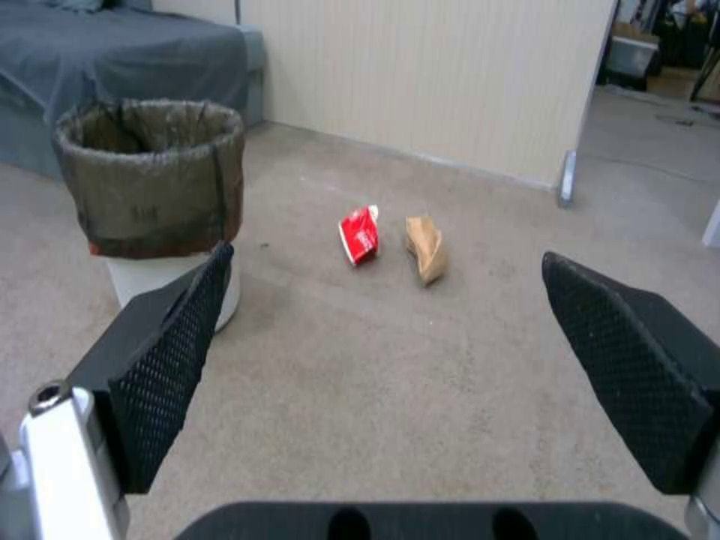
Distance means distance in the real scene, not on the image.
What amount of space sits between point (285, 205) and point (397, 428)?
2.144ft

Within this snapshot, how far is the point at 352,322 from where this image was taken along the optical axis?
2.327ft

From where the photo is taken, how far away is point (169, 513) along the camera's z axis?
43.2 cm

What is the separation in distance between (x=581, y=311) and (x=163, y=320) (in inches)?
4.31

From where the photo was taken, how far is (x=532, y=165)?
4.372 ft

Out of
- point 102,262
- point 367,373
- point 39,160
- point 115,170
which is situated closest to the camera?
point 115,170

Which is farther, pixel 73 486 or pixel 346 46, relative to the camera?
pixel 346 46

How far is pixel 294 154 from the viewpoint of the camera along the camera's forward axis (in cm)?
135.9

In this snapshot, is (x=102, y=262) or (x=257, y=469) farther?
(x=102, y=262)

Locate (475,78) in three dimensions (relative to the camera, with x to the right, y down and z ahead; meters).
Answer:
(0.402, -0.513, 1.299)

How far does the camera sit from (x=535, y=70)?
1.23 m

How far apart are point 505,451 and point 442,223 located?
0.60 m

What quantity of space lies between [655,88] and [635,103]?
1.00 metres

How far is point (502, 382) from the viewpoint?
62.3 centimetres

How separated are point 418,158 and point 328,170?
1.267 feet

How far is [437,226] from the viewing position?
103.5 centimetres

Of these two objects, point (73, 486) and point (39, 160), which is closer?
point (73, 486)

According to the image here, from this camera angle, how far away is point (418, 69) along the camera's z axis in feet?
4.42

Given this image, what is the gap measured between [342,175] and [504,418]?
33.34 inches

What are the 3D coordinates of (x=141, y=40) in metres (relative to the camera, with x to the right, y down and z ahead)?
(-0.590, -0.465, 0.981)

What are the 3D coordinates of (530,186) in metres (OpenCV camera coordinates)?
(0.613, -0.232, 1.332)

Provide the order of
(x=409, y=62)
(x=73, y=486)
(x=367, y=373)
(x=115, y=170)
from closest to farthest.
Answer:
(x=73, y=486), (x=115, y=170), (x=367, y=373), (x=409, y=62)

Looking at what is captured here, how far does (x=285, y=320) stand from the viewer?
698 mm
